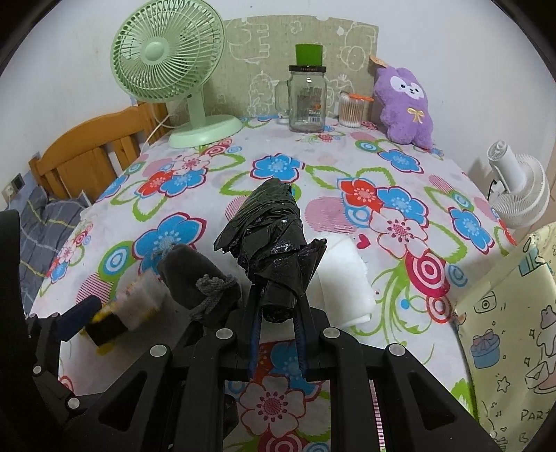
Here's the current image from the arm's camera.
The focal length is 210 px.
### How far does the surface at x=212, y=206 lie from the point of view of this shot in centimeters? Leave out the unit.
23.8

### Measure the straight-line distance from the surface at x=435, y=248 to the surface at x=290, y=181. Use centimeters. Leave out the unit.
19.1

### Find the depth of the surface at x=452, y=183. Use centimeters. Leave out the unit.
27.0

### For the surface at x=290, y=181 and the surface at x=246, y=419, whose distance to the camera is larger?
surface at x=290, y=181

### I need the actual distance from the surface at x=452, y=183 to the surface at x=260, y=390, not the on-screen one. Use centimeters. Leave out the unit.
40.2

### Checking: how far is the surface at x=260, y=390 from my camera right now in centimeters? Leave out the unit.
11.1

### For this image, determine the depth of the surface at x=425, y=359. Use centimeters. Leave out the unit.
11.0

